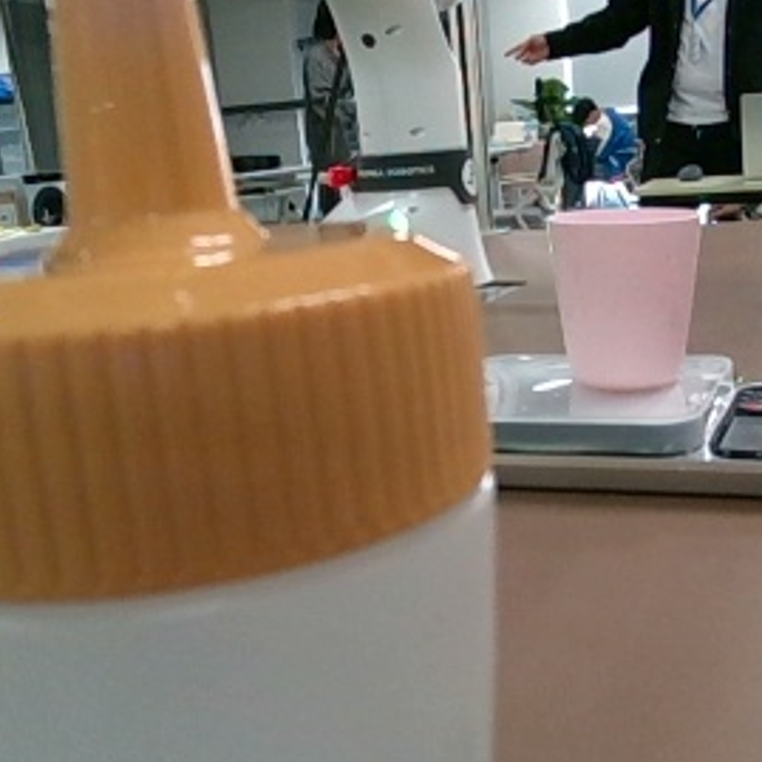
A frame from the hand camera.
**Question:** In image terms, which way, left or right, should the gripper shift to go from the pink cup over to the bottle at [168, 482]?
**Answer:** left

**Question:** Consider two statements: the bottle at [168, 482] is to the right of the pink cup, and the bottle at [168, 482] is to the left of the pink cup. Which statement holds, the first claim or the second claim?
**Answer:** the second claim

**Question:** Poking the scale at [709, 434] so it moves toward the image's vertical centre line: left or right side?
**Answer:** right

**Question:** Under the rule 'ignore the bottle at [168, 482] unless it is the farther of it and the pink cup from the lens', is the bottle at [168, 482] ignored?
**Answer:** yes

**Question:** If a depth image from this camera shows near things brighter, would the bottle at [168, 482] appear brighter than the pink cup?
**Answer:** yes

